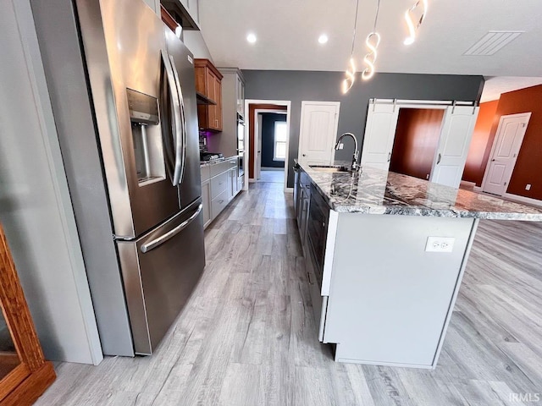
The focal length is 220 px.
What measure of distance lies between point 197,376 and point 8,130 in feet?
4.49

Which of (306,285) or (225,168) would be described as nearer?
(306,285)

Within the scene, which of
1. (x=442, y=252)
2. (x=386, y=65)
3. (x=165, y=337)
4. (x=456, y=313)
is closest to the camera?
(x=442, y=252)

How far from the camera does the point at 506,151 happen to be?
18.4 ft

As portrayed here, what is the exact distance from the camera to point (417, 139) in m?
6.69

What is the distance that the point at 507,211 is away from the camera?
88 cm

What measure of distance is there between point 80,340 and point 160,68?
1.46m

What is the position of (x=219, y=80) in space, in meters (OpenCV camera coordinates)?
(-1.02, -2.43, 4.32)

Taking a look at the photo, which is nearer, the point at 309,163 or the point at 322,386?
the point at 322,386

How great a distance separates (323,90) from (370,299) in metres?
5.08

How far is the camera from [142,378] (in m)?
1.11

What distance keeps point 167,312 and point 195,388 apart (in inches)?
16.9

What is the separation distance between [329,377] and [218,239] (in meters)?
1.90

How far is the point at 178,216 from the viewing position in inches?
53.8

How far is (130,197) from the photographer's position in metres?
0.96

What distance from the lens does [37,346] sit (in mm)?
1002

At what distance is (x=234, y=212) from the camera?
12.5ft

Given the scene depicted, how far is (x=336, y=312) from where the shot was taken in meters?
1.14

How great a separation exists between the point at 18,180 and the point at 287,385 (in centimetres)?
152

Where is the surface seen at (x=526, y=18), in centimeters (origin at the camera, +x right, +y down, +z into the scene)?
(394, -285, 336)

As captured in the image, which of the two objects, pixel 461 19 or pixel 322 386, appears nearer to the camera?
pixel 322 386

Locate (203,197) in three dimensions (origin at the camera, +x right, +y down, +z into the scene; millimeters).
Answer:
(-838, -69, 2709)

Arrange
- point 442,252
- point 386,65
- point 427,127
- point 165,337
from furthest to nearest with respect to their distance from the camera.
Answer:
point 427,127
point 386,65
point 165,337
point 442,252
